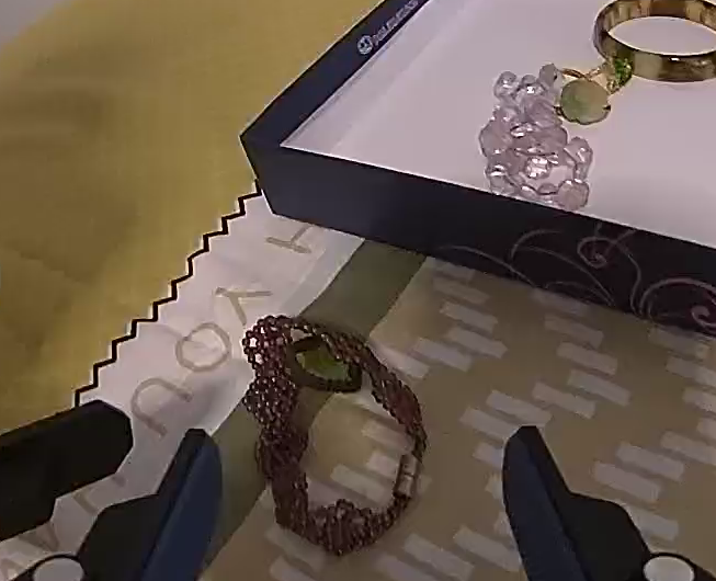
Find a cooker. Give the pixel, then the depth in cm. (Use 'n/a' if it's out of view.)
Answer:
n/a
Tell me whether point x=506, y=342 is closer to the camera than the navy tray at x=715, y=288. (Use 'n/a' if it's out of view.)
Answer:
no
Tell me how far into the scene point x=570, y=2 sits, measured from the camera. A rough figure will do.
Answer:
28 centimetres
